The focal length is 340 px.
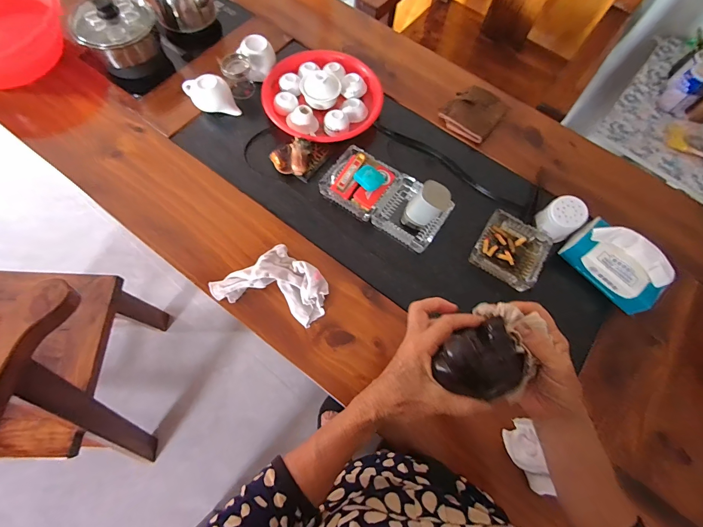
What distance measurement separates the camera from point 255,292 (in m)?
0.600

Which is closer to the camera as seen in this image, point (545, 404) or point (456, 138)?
point (545, 404)

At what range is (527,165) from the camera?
72.3cm

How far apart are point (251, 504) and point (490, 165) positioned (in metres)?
0.711

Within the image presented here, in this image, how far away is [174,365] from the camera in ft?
4.040

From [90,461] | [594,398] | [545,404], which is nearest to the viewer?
[545,404]

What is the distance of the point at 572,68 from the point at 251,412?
5.011ft

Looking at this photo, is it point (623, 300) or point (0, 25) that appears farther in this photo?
point (0, 25)

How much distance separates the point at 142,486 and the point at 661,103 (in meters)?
2.000

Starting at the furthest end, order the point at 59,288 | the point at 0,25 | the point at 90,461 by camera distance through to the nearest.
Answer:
the point at 90,461 > the point at 0,25 > the point at 59,288

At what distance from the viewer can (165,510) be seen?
107.6 cm

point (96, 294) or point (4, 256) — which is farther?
point (4, 256)

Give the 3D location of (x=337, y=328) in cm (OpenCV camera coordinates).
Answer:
(-2.5, 11.2, 58.3)

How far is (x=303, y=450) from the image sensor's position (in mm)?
317

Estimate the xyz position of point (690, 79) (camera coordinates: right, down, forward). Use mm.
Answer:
(931, -506, 935)

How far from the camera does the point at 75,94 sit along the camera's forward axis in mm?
742

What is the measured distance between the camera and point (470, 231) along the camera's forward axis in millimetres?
646

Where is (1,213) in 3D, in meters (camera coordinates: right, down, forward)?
(-1.470, -0.210, 1.430)

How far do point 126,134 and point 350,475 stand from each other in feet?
2.515

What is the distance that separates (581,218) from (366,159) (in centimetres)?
40.1

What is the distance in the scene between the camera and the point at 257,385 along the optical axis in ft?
4.059

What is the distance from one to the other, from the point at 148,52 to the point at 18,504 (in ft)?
4.501

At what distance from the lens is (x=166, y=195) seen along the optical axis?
66.3 centimetres
